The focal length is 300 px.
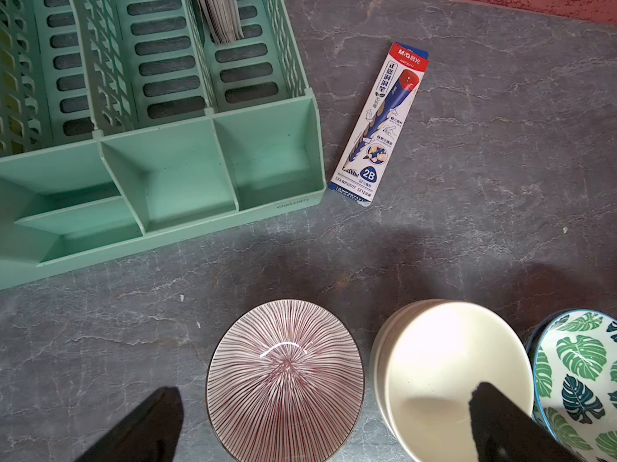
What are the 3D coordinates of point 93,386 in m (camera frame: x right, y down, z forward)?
(-0.189, 0.128, 0.276)

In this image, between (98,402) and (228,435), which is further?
(98,402)

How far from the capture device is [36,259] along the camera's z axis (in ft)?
0.817

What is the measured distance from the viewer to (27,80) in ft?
0.982

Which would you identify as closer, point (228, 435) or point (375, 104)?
point (228, 435)

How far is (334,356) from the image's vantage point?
0.248m

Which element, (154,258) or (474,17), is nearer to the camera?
(154,258)

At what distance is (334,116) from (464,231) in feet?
0.619

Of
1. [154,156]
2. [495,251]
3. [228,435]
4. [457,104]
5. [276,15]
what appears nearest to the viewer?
[228,435]

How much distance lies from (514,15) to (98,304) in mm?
581

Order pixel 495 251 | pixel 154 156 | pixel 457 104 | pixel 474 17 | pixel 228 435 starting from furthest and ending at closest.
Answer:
1. pixel 474 17
2. pixel 457 104
3. pixel 495 251
4. pixel 154 156
5. pixel 228 435

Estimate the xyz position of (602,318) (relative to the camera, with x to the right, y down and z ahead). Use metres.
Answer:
(0.268, 0.075, 0.259)

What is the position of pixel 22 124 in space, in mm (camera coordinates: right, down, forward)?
(-248, -87, 274)

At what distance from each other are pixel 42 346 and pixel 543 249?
20.13 inches

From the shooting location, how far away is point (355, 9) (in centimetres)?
36.6

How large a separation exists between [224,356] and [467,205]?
0.944 feet

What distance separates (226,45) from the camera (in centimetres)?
34.0

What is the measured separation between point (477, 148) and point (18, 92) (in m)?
0.460

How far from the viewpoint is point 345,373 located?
0.239 metres

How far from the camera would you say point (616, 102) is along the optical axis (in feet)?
1.217

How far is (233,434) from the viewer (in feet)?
0.724

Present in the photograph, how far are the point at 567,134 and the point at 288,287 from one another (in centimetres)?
38.5

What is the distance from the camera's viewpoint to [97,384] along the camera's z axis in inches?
10.89
